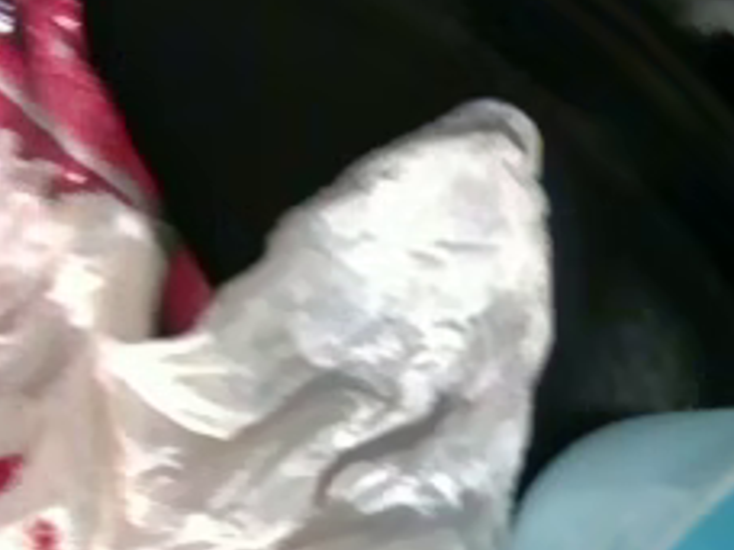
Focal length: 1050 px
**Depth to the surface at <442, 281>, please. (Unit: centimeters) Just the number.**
17

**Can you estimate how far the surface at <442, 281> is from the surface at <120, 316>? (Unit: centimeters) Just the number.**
5

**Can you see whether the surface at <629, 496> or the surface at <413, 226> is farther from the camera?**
surface at <413, 226>

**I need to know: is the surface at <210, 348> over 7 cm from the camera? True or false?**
True.

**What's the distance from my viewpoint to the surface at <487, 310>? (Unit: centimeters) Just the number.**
17

